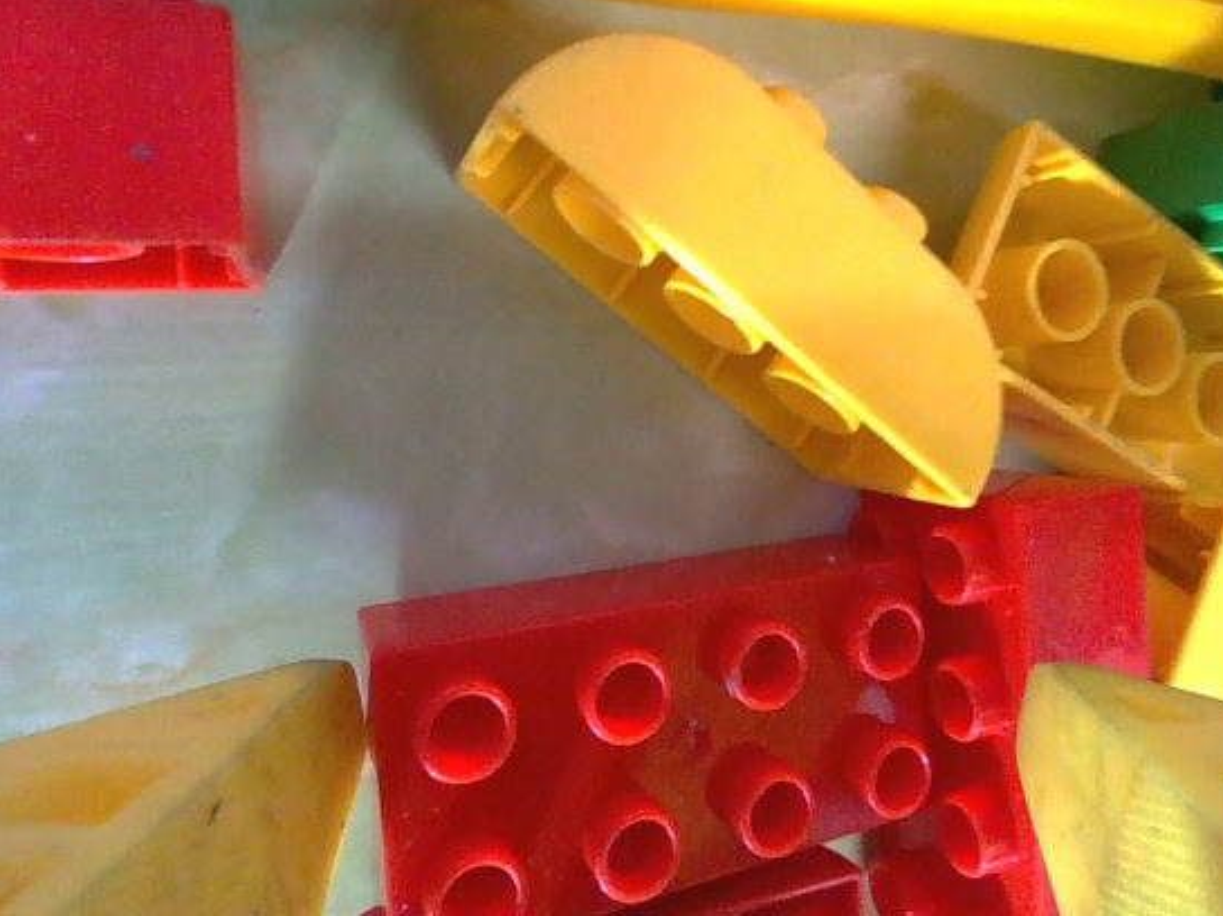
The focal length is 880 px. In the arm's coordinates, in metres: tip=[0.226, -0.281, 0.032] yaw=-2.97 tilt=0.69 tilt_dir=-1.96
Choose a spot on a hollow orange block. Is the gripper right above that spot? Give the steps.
Hollow orange block: pixel (672, 180)
Where the gripper would land: (690, 652)
Offset right in the picture ≈ -0.008 m
Offset up in the picture ≈ 0.047 m
Picture right, in the arm's axes = (cos(yaw), sin(yaw)) = (cos(-2.97), sin(-2.97)) = (-0.985, -0.171)
Picture up, in the arm's axes = (-sin(yaw), cos(yaw)) = (0.171, -0.985)
Move = offset right * picture right + offset up * picture up = -0.008 * (-0.985, -0.171) + 0.047 * (0.171, -0.985) = (0.016, -0.045) m
New position = tip + move = (0.226, -0.281) + (0.016, -0.045) = (0.242, -0.326) m
Distance to move = sqrt(0.016^2 + (-0.045)^2) = 0.048 m
Lined up (within 0.02 m)? 0.048 >= 0.02, so no
